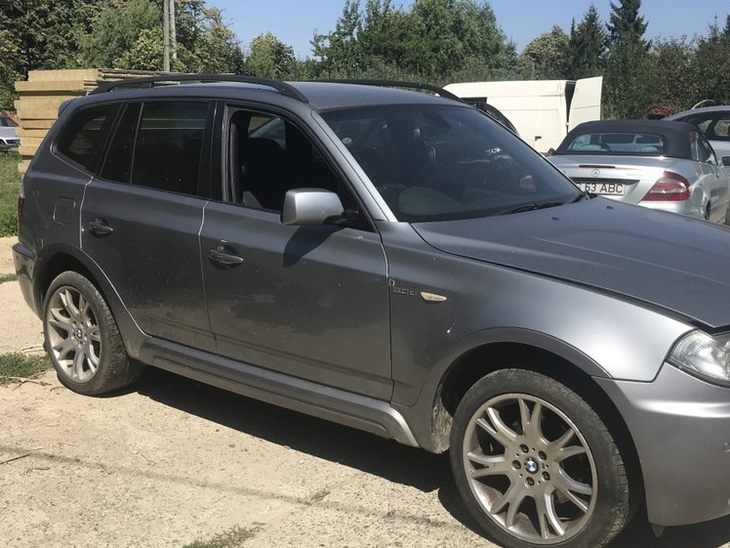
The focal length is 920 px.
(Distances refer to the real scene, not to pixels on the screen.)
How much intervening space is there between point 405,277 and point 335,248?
1.39 feet

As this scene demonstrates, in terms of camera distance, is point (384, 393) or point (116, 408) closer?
point (384, 393)

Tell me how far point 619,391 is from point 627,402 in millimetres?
48

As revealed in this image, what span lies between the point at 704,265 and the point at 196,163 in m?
2.60

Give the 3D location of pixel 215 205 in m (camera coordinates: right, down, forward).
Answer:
(-0.74, -0.34, 4.67)

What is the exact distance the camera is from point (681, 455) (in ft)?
10.2

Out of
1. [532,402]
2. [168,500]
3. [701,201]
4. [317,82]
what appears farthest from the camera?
[701,201]

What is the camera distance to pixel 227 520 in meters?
4.03

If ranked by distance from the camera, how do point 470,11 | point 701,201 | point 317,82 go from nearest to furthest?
1. point 317,82
2. point 701,201
3. point 470,11

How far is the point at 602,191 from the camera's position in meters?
8.64

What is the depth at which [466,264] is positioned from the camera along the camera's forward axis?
145 inches

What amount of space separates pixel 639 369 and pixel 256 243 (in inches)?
77.5

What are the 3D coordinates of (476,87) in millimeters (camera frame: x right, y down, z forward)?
(2558, -4269, 21008)

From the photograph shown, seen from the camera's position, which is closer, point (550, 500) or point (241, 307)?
point (550, 500)

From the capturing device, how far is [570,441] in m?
3.40

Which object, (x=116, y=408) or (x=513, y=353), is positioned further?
(x=116, y=408)

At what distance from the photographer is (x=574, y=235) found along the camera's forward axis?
388 centimetres

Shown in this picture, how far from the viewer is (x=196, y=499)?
13.9ft

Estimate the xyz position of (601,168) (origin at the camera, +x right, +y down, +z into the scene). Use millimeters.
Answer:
(2247, -1003, 8634)

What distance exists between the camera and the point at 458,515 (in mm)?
4002

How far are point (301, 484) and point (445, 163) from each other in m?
1.67

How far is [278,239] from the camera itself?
431 centimetres

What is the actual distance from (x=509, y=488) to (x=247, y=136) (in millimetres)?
2245
